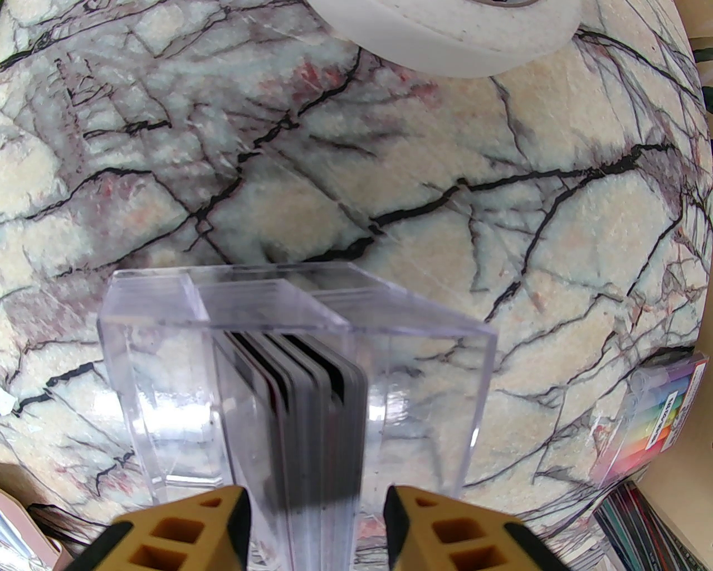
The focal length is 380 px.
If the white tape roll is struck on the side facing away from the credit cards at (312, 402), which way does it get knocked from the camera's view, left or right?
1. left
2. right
1
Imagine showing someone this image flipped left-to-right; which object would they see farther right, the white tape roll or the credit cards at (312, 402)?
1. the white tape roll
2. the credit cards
2
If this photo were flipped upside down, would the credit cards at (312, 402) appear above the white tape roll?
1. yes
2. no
1
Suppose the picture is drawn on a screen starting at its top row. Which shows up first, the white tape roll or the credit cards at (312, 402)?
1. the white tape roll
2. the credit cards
1
